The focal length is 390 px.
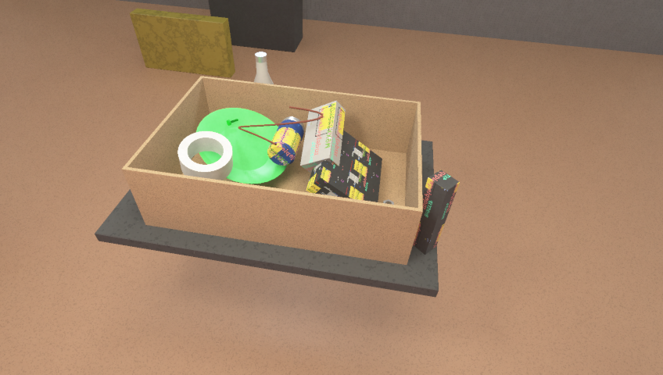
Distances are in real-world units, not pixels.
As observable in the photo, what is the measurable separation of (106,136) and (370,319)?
1.892m

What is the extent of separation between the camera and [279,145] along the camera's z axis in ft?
2.975

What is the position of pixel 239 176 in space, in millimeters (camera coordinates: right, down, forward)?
(-217, -27, 919)

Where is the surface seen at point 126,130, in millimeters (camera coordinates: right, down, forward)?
(-1260, -353, 2386)

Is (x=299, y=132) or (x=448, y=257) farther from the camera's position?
(x=448, y=257)

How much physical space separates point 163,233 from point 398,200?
564 millimetres

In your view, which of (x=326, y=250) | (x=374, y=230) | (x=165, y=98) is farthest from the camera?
(x=165, y=98)

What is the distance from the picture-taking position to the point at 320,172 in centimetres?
85.4

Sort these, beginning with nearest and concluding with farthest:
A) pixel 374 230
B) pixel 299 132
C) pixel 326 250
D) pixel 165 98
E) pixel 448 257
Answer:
pixel 374 230
pixel 326 250
pixel 299 132
pixel 448 257
pixel 165 98

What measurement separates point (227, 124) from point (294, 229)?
354 mm

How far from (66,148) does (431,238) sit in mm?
2254

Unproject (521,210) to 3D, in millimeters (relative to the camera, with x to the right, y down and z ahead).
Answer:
(993, 120, 2027)

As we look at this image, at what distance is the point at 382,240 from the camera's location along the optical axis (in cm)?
80.2

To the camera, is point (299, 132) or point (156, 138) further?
point (299, 132)

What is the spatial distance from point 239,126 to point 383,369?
1.009 metres

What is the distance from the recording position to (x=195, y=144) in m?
0.867

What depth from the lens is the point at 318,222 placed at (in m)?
0.795

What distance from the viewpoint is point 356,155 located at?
0.962 m

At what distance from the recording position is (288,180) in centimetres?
102.3

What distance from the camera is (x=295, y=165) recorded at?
106.8 cm

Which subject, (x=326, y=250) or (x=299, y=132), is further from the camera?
(x=299, y=132)

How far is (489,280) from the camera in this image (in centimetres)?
170.6

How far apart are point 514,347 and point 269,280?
100.6 centimetres
